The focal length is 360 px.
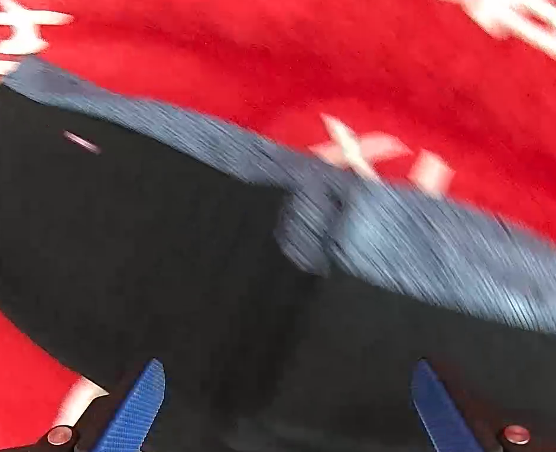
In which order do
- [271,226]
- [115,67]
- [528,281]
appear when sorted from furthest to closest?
[115,67], [271,226], [528,281]

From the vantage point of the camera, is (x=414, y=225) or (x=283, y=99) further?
(x=283, y=99)

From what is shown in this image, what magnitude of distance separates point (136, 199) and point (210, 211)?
51 mm

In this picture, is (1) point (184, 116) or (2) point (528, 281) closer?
(2) point (528, 281)

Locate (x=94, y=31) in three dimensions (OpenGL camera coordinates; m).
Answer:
(-0.159, 0.173, -0.256)

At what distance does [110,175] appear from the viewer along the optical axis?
0.737 feet

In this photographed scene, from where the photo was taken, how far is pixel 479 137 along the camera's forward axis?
0.698 feet

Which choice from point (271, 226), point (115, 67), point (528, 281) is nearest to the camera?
point (528, 281)

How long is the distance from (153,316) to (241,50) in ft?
0.61

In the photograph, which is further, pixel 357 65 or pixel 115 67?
pixel 115 67

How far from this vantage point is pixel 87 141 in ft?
0.76

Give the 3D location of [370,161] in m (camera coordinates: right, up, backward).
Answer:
(0.062, 0.044, -0.237)

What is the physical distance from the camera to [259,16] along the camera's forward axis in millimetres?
205

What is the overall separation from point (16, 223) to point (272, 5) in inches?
8.94

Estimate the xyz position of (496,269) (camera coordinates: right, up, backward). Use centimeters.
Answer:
(11.5, -2.1, -16.5)

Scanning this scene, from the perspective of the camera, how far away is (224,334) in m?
0.20

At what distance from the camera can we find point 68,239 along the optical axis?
8.41 inches

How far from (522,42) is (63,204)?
294 millimetres

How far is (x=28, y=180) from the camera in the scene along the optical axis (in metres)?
0.23

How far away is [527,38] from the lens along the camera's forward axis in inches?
5.27

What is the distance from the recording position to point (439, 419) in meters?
0.08

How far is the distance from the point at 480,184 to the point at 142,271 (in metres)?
0.23

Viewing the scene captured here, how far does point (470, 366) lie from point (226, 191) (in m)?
0.17
